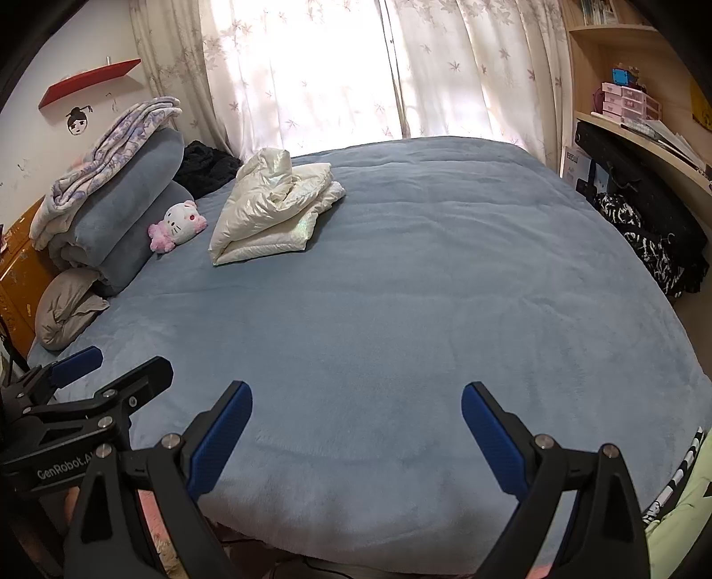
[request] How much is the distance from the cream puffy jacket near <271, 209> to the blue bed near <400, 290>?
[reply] 27.5 centimeters
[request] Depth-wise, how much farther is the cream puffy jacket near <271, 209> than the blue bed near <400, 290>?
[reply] 6.5 centimeters
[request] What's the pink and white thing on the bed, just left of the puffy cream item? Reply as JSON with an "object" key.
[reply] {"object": "Hello Kitty plush"}
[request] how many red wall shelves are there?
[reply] Just one.
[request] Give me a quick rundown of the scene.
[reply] It's a bedroom, seen past black gripper jaws with blue pads, with a big bed under a blue-grey cover. Folded bedding, a soft toy and a puffy cream item sit toward the left and back of the bed. Patterned pale curtains hang over a bright window behind it, with wooden shelves on the right.
